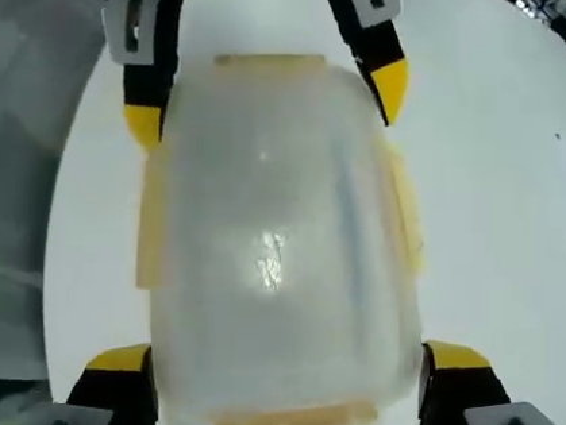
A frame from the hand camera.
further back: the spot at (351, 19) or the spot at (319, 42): spot at (319, 42)
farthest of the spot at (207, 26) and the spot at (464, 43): spot at (464, 43)
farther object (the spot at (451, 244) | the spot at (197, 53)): spot at (197, 53)
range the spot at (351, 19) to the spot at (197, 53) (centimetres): 19.0
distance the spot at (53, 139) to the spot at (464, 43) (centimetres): 52.6
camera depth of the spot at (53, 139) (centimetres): 21.5
